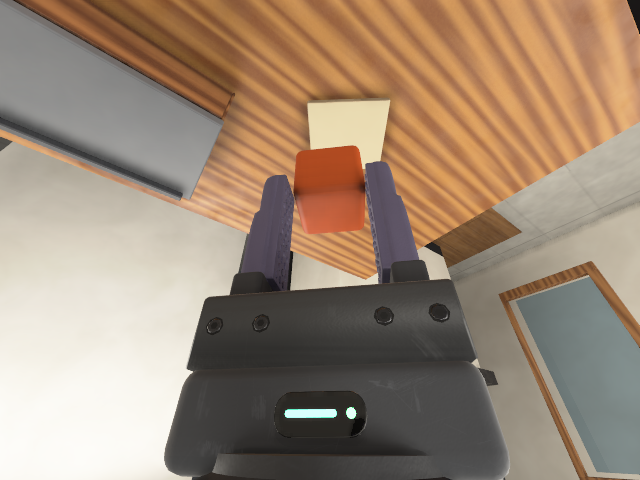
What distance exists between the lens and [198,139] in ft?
0.938

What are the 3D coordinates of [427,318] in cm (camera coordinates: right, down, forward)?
(2.5, 1.9, 6.3)

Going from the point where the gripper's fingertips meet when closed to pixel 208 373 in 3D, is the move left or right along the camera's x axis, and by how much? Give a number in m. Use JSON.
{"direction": "left", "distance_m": 0.030}

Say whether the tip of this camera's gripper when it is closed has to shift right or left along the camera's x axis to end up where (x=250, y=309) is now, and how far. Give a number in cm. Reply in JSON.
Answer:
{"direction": "left", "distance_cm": 2.2}

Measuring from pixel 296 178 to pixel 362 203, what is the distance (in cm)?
3.6

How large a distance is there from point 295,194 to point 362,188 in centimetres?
3.3

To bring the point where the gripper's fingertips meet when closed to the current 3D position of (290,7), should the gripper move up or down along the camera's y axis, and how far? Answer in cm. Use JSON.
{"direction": "up", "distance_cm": 19.6}

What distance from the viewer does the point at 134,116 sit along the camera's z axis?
26.6 centimetres

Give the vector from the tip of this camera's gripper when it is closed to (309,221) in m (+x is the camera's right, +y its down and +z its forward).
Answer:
(-0.009, 0.018, 0.018)

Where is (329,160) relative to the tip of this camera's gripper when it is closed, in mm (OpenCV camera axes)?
(1, -14, 12)

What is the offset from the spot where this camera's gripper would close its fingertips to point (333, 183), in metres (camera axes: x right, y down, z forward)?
(0.003, 0.000, 0.001)

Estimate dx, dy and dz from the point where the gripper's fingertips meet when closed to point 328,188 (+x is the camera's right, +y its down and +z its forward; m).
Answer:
(0.001, 0.003, 0.001)

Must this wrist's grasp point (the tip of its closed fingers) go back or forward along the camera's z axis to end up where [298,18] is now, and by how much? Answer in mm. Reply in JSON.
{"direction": "forward", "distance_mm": 135}

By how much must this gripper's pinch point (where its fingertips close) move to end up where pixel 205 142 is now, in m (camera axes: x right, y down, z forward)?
(-0.128, -0.078, 0.161)

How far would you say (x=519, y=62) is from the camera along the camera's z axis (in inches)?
11.46

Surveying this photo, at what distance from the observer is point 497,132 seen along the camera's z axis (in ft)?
1.169

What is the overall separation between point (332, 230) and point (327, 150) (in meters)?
0.044

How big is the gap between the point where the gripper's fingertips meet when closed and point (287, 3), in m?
0.237

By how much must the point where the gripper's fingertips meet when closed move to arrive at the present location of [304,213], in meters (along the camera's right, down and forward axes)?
(-0.012, 0.014, 0.013)

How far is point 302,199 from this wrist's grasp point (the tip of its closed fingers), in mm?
15
